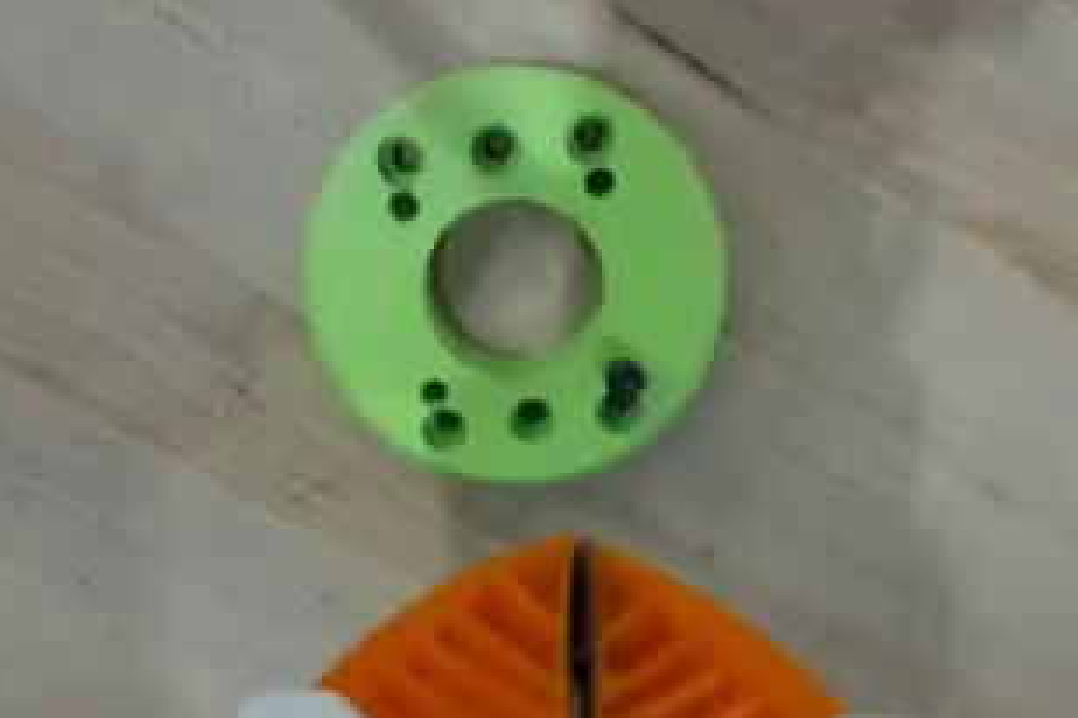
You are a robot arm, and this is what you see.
### Jaw opening for the green disc in cm? Just the number.
8.8

